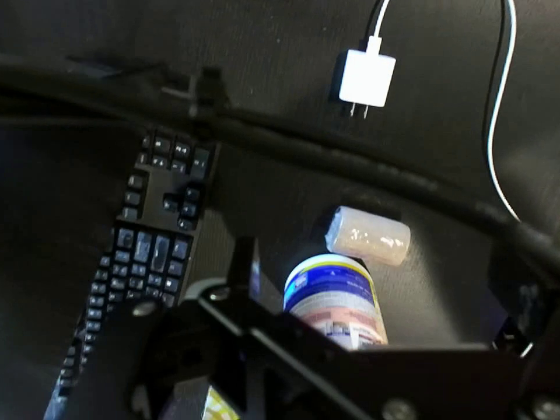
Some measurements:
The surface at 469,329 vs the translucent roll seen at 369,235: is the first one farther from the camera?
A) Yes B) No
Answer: A) Yes
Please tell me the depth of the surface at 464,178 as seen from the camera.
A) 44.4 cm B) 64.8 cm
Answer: A) 44.4 cm
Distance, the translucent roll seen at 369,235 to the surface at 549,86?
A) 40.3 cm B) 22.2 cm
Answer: B) 22.2 cm
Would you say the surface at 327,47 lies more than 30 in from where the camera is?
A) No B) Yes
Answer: A) No
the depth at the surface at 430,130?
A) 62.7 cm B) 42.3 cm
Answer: B) 42.3 cm
